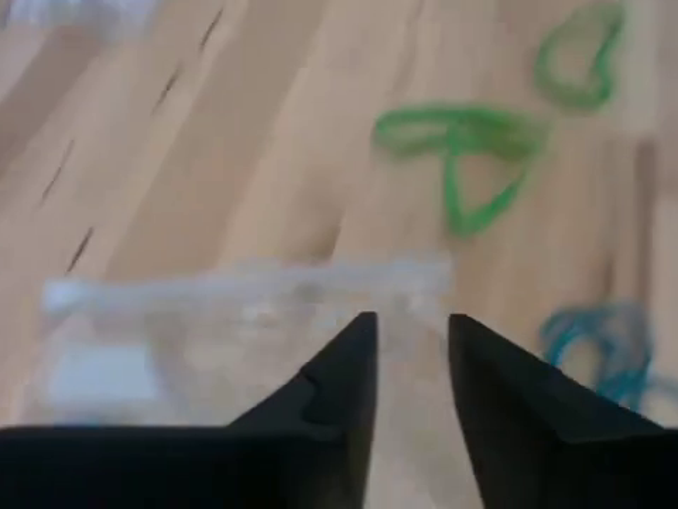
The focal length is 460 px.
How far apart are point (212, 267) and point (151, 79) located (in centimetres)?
10.9

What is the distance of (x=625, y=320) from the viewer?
17.4 cm

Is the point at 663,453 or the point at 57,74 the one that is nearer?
the point at 663,453

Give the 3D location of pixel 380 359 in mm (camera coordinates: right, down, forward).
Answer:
(16, 40, 173)

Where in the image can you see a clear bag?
(236, 332)

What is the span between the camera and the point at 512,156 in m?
0.206

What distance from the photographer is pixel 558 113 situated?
0.215 m

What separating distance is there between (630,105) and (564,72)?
3.6 cm

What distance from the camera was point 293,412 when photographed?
6.1cm

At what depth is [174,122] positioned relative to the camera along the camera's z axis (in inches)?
8.76

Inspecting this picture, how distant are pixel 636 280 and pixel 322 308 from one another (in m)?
0.130

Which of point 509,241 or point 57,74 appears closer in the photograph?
point 509,241

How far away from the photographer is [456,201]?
0.650 ft

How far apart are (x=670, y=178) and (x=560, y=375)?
181 millimetres

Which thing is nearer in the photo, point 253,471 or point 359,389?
point 253,471

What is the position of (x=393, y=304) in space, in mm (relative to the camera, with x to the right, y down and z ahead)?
(22, 20, 181)

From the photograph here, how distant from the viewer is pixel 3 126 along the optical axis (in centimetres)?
22.6

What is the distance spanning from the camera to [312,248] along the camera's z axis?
0.193 m
